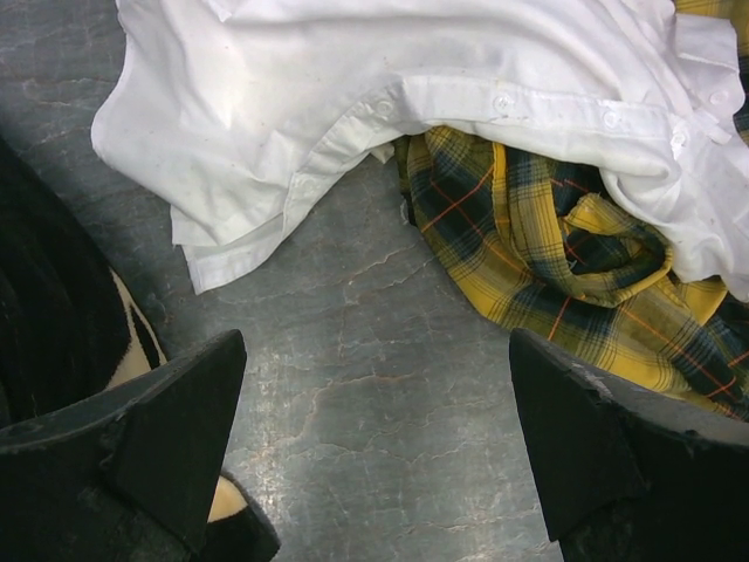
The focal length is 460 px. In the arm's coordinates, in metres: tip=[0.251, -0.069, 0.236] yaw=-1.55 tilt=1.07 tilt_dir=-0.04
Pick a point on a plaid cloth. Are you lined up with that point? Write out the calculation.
Plaid cloth: pixel (523, 227)
Where the gripper would land if lowered straight down: (350, 356)
Error right in the image ~ 0.119 m
Error up in the image ~ 0.086 m
Image right, in the arm's axes = (cos(yaw), sin(yaw)) = (cos(-1.55), sin(-1.55)) = (0.021, -1.000)
Image up, in the arm's axes = (-sin(yaw), cos(yaw)) = (1.000, 0.021)
Move = error right * image right + error up * image up = 0.119 * (0.021, -1.000) + 0.086 * (1.000, 0.021) = (0.088, -0.117) m
New position = tip + move = (0.251, -0.069) + (0.088, -0.117) = (0.339, -0.186) m
Length of the move = sqrt(0.088**2 + (-0.117)**2) = 0.146 m
Lined up (within 0.02 m)? 0.146 >= 0.02, so no
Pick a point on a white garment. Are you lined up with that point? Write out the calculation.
White garment: pixel (246, 104)
Where the gripper would land if lowered straight down: (350, 356)
Error right in the image ~ -0.085 m
Error up in the image ~ 0.196 m
Image right, in the arm's axes = (cos(yaw), sin(yaw)) = (cos(-1.55), sin(-1.55)) = (0.021, -1.000)
Image up, in the arm's axes = (-sin(yaw), cos(yaw)) = (1.000, 0.021)
Move = error right * image right + error up * image up = -0.085 * (0.021, -1.000) + 0.196 * (1.000, 0.021) = (0.194, 0.089) m
New position = tip + move = (0.251, -0.069) + (0.194, 0.089) = (0.445, 0.020) m
Length of the move = sqrt(0.194**2 + 0.089**2) = 0.213 m
Lined up (within 0.02 m)? 0.213 >= 0.02, so no
